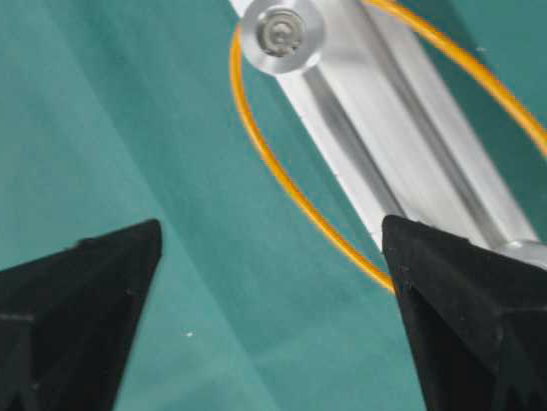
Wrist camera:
distance camera to the surface at (209, 17):
12.4 in
camera range to the surface at (108, 84):
13.0 in
Euclidean the surface at (108, 84)–the surface at (292, 93):
4.1 in
the surface at (27, 46) camera depth:
13.2 in
the surface at (292, 93) depth value:
11.3 in
the surface at (490, 130) depth:
11.5 in
camera range to the surface at (243, 60):
12.4 in
